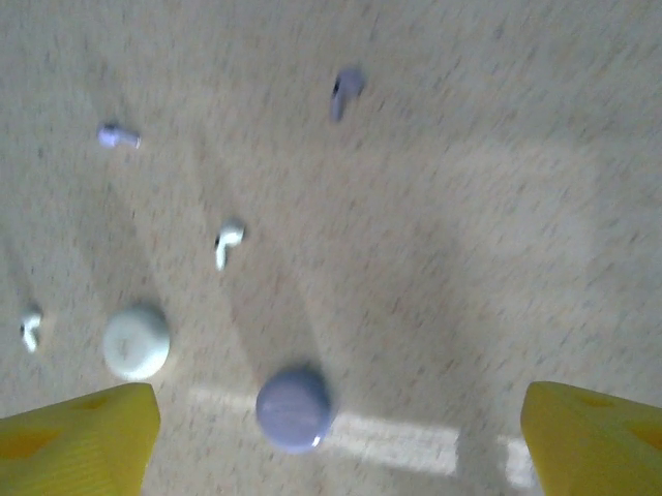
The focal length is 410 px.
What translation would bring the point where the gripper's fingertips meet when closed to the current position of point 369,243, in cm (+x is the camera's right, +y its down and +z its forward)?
(2.2, -4.0, 16.0)

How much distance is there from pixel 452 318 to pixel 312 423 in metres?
0.106

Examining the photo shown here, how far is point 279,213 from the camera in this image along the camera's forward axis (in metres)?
0.267

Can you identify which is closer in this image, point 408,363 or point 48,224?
point 408,363

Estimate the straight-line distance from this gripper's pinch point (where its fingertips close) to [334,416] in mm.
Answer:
182

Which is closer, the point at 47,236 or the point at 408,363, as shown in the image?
the point at 408,363

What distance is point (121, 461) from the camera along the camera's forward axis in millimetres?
79

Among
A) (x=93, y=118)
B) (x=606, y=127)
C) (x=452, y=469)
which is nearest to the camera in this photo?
(x=606, y=127)

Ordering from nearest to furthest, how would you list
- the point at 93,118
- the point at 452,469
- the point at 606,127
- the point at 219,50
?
the point at 606,127 → the point at 452,469 → the point at 219,50 → the point at 93,118

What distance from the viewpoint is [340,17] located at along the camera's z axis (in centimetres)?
25.6

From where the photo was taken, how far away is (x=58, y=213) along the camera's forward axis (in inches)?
12.29

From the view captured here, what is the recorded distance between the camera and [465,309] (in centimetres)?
24.0

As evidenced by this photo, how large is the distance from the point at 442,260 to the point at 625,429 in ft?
0.585

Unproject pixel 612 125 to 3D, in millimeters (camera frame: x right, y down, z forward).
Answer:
(154, -70, 220)

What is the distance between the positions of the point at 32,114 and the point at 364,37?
26.7cm

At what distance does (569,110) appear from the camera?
22.5 centimetres

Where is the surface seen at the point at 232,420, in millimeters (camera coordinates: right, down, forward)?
(-69, 116, 278)

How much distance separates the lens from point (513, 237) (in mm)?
233

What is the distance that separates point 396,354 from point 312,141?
14.5 centimetres

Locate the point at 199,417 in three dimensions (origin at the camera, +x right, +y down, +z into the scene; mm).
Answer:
(-94, 117, 284)

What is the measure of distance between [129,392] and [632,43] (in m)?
0.282

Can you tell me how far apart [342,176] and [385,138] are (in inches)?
1.36

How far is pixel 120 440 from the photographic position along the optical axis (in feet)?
0.258

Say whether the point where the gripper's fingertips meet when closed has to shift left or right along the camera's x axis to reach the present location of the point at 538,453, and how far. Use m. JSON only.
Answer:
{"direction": "right", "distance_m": 0.043}

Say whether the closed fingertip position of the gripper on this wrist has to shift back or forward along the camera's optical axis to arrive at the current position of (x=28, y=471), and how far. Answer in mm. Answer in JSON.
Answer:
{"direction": "back", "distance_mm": 36}

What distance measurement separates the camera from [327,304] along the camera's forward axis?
0.260 m

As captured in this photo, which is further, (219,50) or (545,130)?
(219,50)
